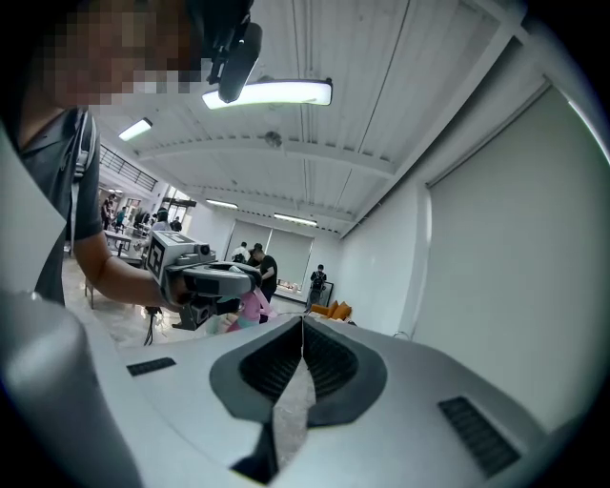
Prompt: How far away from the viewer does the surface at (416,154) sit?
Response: The surface at (416,154) sits about 1.01 m away.

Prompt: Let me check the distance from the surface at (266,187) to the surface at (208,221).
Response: They're about 2.79 m apart.

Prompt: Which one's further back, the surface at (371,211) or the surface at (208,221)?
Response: The surface at (208,221), it's more distant.

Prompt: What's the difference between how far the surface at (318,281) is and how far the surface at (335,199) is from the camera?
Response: It's 0.93 m deeper.

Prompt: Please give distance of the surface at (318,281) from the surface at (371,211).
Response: Looks like 2.17 m.

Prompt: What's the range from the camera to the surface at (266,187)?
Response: The depth is 2.98 m.

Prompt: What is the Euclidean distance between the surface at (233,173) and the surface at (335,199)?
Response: Roughly 2.17 m.

